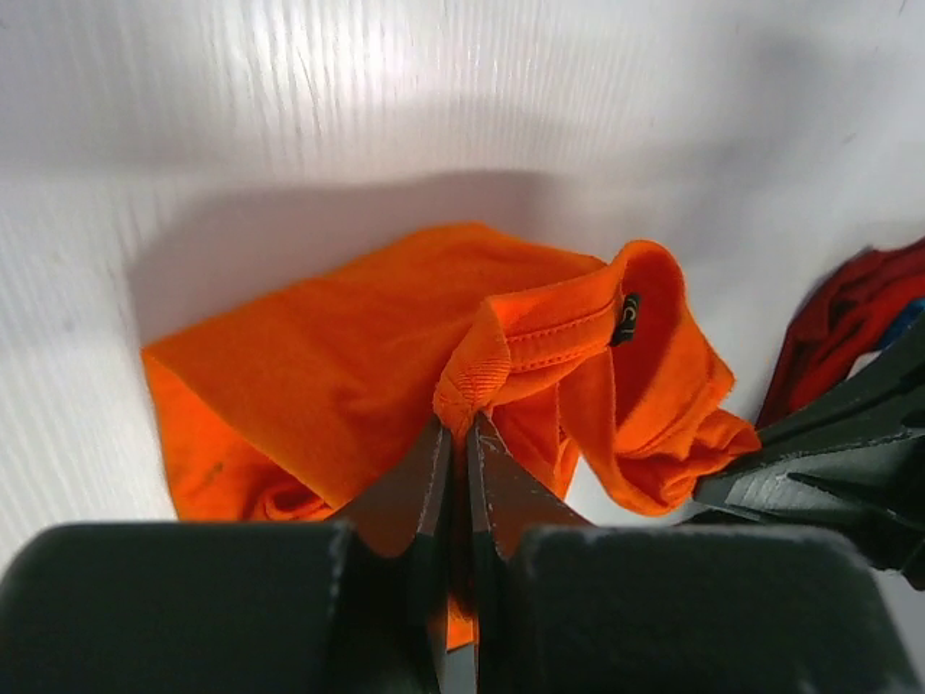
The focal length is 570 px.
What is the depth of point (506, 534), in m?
0.072
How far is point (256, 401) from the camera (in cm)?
18.1
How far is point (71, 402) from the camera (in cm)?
19.0
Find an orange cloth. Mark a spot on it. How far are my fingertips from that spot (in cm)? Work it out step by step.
Where the fingertips would meet: pixel (449, 428), depth: about 14.9 cm
Orange cloth: pixel (294, 396), depth: about 18.0 cm
Ahead = object depth - fingertip depth = 18.0 - 14.9 = 3.1 cm
Right of the fingertips: about -4.9 cm
Down from the fingertips: about -0.6 cm
Straight-line distance = sqrt(ahead^2 + right^2 + down^2) = sqrt(3.1^2 + (-4.9)^2 + (-0.6)^2) = 5.8 cm
